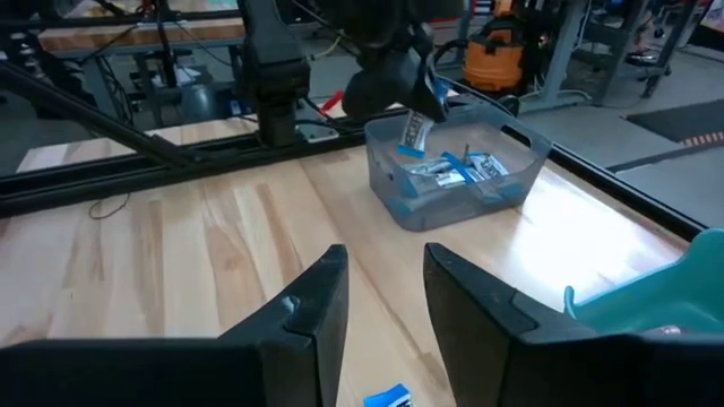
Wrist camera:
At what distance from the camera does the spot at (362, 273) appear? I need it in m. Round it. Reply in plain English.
0.37 meters, roughly.
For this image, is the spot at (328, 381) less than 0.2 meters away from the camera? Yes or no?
yes
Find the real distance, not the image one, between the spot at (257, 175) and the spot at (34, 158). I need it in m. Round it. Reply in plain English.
Straight line: 0.33 meters.
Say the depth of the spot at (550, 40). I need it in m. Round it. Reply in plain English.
I'd estimate 2.76 meters.
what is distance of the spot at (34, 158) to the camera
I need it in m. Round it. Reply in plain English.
0.53 meters from the camera.
